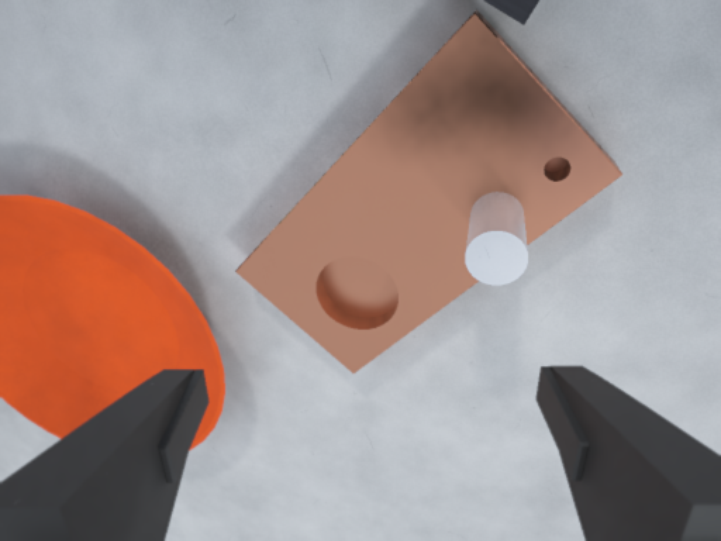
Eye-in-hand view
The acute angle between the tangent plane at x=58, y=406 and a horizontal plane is 33 degrees.
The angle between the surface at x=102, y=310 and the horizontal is 0 degrees.
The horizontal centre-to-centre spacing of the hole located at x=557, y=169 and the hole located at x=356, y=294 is 4 in.
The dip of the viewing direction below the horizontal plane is 58 degrees.
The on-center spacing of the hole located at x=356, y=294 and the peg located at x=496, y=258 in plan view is 3 in.
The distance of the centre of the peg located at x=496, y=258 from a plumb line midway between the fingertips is 1 in.
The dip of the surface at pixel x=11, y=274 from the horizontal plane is 24 degrees.
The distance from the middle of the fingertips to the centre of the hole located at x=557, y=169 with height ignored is 2 in.
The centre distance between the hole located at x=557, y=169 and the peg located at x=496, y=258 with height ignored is 1 in.
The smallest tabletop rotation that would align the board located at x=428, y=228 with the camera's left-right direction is 48 degrees.
